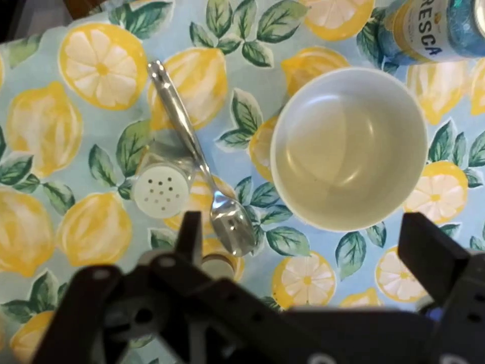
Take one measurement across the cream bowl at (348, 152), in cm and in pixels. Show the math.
Physical size: about 14.3 cm
Edges: (285, 203), (411, 94)
Apparent size = sqrt((411 - 285)^2 + (203 - 94)^2) = 167 px
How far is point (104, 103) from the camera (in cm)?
34.3
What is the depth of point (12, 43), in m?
0.326
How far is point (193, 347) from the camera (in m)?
0.099
